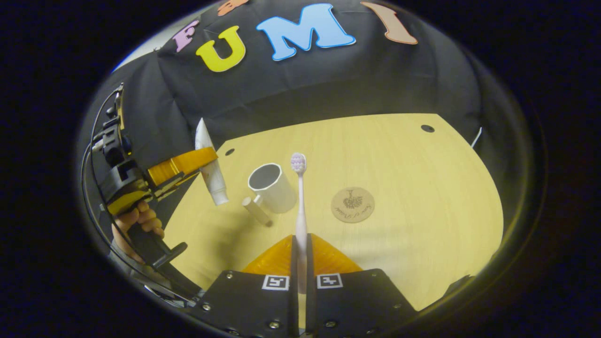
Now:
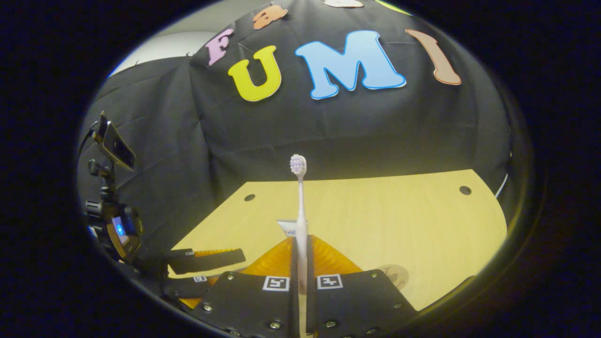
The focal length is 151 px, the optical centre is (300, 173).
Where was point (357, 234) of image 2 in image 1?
[320, 161]
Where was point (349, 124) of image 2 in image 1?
[307, 77]
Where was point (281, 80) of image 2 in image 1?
[245, 51]
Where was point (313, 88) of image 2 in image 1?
[274, 53]
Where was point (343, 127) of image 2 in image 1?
[303, 80]
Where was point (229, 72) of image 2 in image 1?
[197, 53]
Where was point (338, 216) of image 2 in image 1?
[303, 150]
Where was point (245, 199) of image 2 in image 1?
[226, 154]
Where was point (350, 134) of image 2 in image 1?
[310, 85]
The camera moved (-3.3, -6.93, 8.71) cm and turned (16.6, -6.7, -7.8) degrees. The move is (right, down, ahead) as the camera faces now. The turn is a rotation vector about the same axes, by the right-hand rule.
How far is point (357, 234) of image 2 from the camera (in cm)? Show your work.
Same point in image 1: (320, 161)
Lens distortion: too large to triangulate
Depth ~ 30.0 cm
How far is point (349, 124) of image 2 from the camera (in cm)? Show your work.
Same point in image 1: (307, 77)
Lens distortion: too large to triangulate
Depth ~ 50.3 cm
